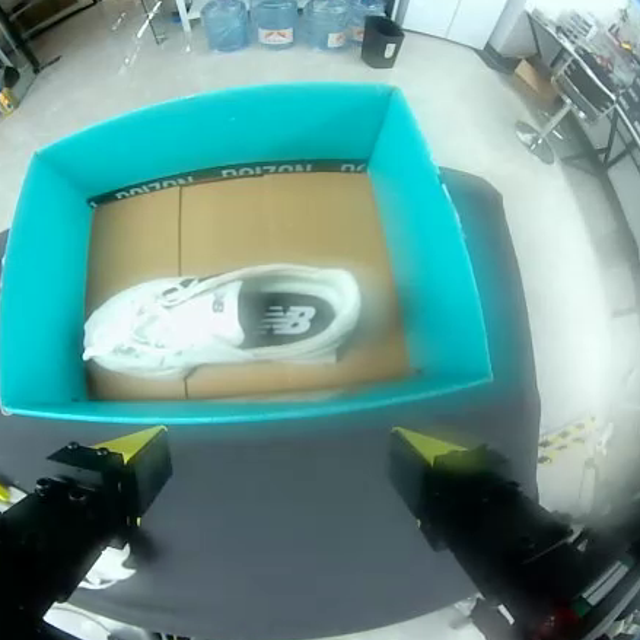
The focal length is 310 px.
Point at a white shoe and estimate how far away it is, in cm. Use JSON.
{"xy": [165, 328], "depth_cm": 24.8}
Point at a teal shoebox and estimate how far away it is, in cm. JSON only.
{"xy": [168, 143], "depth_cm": 28.2}
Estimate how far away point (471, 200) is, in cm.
36.9
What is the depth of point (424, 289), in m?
0.276
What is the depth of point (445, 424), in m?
0.323
